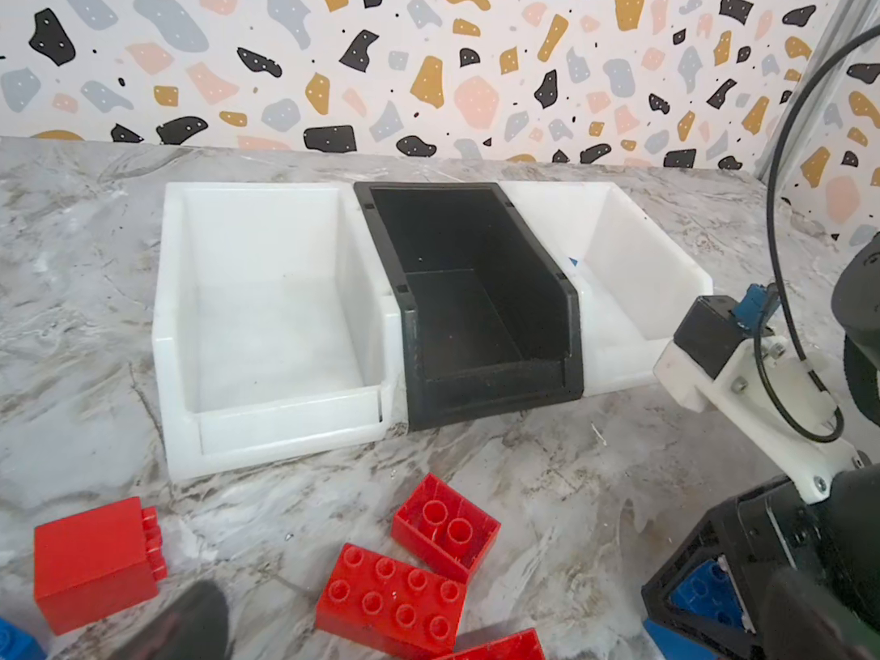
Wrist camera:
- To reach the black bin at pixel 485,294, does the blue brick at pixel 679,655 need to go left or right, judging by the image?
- left
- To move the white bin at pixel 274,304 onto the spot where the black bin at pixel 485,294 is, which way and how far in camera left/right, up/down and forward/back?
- right by 15.5 centimeters, up by 0.8 centimeters, forward by 6.3 centimeters
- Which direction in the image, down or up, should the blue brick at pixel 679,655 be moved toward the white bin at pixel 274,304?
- up
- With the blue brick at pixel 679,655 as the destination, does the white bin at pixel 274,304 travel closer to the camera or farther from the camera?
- closer
